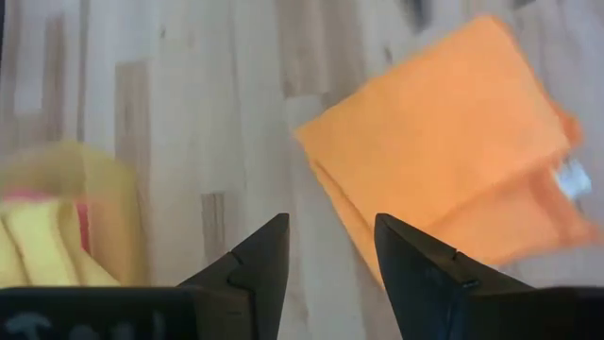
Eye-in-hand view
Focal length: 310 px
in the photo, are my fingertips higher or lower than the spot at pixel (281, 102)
The fingertips are lower in the photo.
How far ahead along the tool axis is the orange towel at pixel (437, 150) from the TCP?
About 155 mm.
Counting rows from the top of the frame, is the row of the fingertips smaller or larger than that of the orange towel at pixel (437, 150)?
The row number is larger for the fingertips.
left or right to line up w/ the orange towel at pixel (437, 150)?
Should be right.
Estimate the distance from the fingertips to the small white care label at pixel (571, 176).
About 246 mm straight-line.
